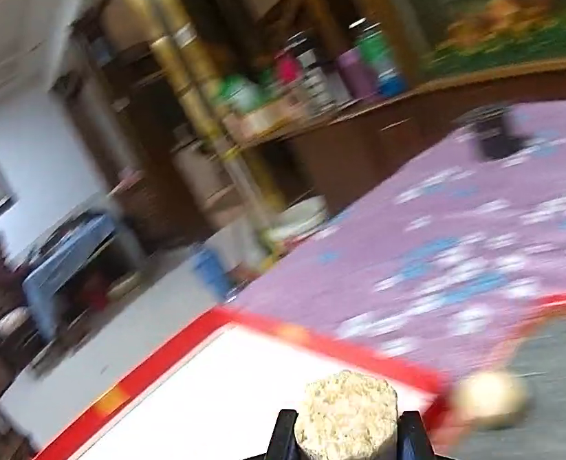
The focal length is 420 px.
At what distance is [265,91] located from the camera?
2.174 metres

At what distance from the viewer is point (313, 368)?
0.286 m

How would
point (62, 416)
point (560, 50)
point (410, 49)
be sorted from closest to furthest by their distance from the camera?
point (560, 50)
point (410, 49)
point (62, 416)

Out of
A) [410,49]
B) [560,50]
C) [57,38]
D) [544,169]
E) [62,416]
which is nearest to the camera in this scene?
[544,169]

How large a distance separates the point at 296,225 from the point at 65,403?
6.109 ft

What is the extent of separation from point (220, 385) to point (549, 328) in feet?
0.808

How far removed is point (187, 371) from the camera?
36.8 centimetres

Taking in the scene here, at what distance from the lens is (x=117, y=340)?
2831mm

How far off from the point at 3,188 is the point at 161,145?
2.106 meters

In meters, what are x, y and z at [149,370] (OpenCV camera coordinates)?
(-0.127, 0.125, 0.366)

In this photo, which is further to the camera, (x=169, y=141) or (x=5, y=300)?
(x=169, y=141)

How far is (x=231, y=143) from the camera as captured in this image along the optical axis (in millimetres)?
2260

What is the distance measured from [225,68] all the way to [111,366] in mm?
1904

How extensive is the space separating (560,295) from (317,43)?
1.872 meters

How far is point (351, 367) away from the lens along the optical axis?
26.3cm

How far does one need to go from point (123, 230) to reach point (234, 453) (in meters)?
3.716

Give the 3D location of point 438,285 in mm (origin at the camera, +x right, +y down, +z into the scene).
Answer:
(120, 41, 313)

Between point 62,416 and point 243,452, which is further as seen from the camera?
point 62,416

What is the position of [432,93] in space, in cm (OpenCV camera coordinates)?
(51.5, -51.1, 141.6)

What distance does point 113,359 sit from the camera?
255.7cm

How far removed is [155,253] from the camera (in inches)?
171.89

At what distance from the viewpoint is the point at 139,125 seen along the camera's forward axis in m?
3.691

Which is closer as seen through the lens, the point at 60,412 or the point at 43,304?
the point at 60,412
